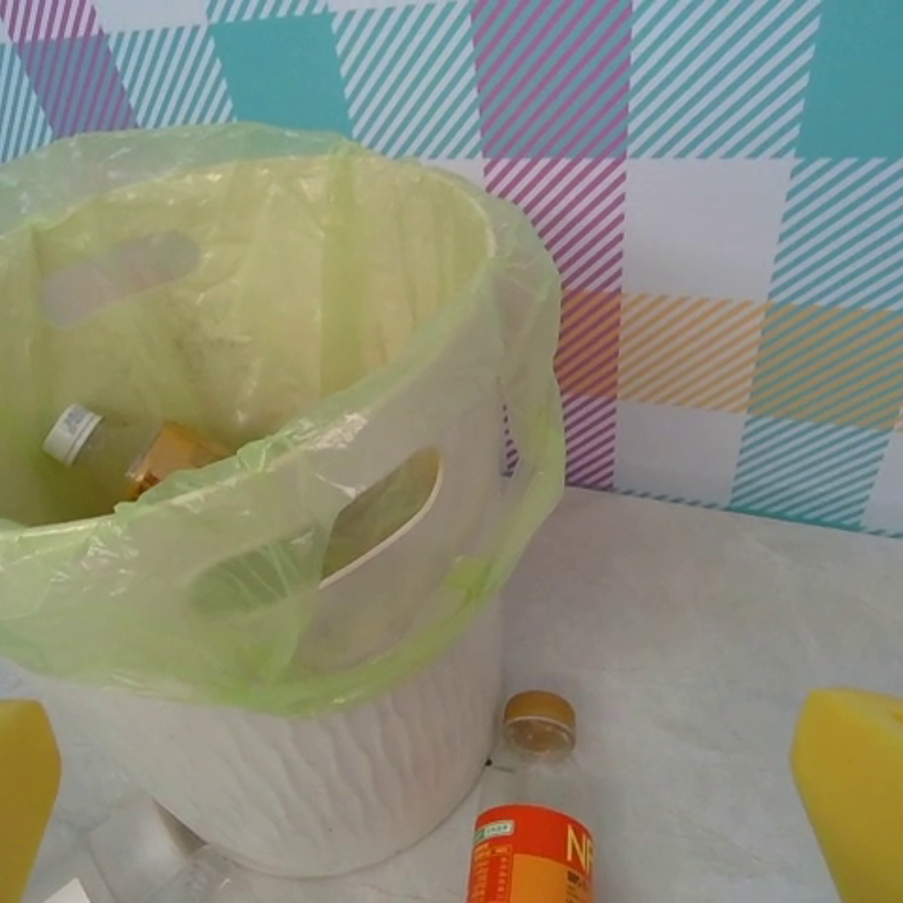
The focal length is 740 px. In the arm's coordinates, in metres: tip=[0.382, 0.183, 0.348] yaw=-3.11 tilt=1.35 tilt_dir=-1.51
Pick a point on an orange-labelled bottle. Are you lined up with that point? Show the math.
Orange-labelled bottle: at (531, 856)
Spot straight below the gripper: below the image
Gap right in the image ≈ 0.017 m
Gap up in the image ≈ 0.094 m
Image right, in the arm's axes = (cos(yaw), sin(yaw)) = (cos(-3.11), sin(-3.11)) = (-1.000, -0.032)
Image up, in the arm's axes = (-sin(yaw), cos(yaw)) = (0.032, -1.000)
Move = gap right * image right + gap up * image up = 0.017 * (-1.000, -0.032) + 0.094 * (0.032, -1.000) = (-0.014, -0.095) m
Target = tip + move = (0.382, 0.183) + (-0.014, -0.095) = (0.368, 0.088) m
Distance to move = sqrt((-0.014)^2 + (-0.095)^2) = 0.096 m
Lined up (within 0.02 m)? 0.096 >= 0.02, so no
